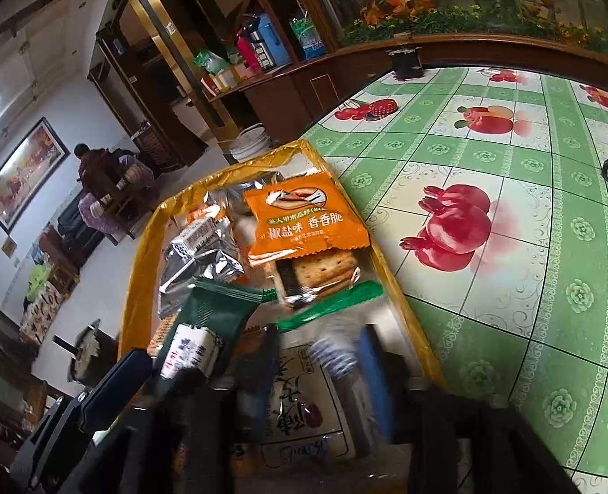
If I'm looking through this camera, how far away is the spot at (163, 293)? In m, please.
0.169m.
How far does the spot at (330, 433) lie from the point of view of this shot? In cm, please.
9.2cm.
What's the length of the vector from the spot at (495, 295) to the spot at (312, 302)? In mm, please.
108mm.
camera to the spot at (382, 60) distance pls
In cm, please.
99.8cm.
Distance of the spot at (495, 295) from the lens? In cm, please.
13.0cm.
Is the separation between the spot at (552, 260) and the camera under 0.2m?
Yes.
